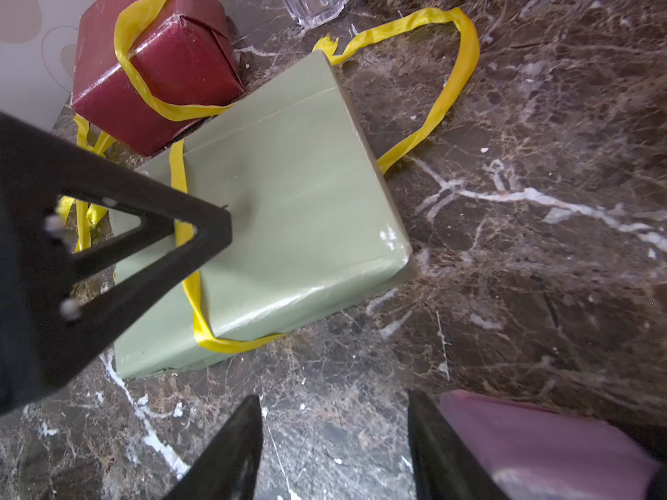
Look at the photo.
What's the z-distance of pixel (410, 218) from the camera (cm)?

~18.5 cm

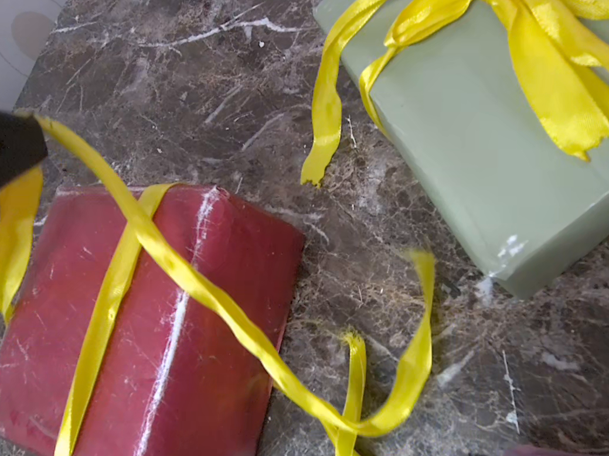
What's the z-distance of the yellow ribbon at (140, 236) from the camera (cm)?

~19.3 cm

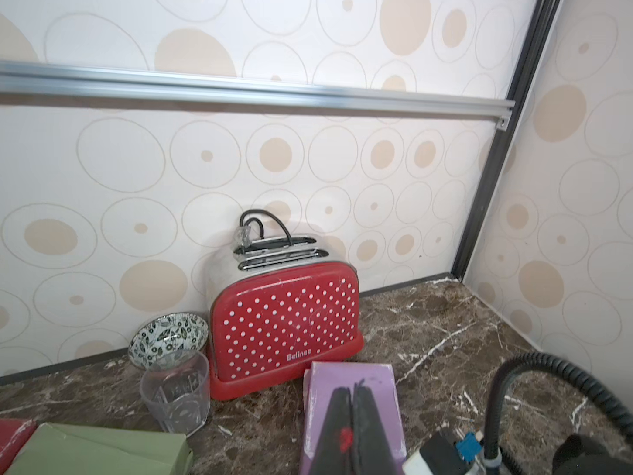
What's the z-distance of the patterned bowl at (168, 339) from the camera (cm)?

~56.9 cm

